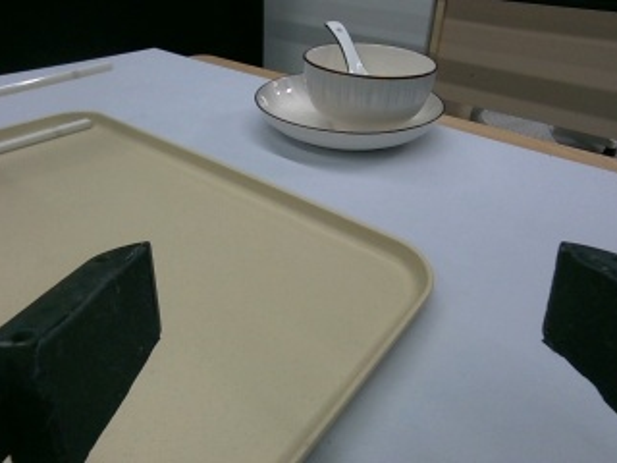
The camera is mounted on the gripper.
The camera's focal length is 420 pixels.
Query: Of the plate at (292, 103) and the white bowl at (369, 80), which is a longer way from the camera?
Result: plate
Query: Please tell me the depth of point (282, 103) as seen from the camera. In inches, please. Roughly is fine.
Result: 16
Query: How distant is the white spoon at (344, 39) from the plate at (292, 103)? In inches, please. Roughly is fine.
Result: 3
Query: Distance of the white spoon at (344, 39) from the lens? In inches, please. Roughly is fine.
Result: 16
Query: what's the gap in depth from point (272, 276) to point (479, 95)
In inches, please. Roughly is fine.
Result: 45
Query: From where the camera sits, does point (110, 186) lie nearer than point (535, 251)?
Result: no
Query: Is point (423, 332) nearer the camera than point (214, 178) is?
Result: yes
Query: Estimate how far point (479, 95) lies from the white bowl at (369, 80) in the physical scene. In inches, please. Roughly is fine.
Result: 48
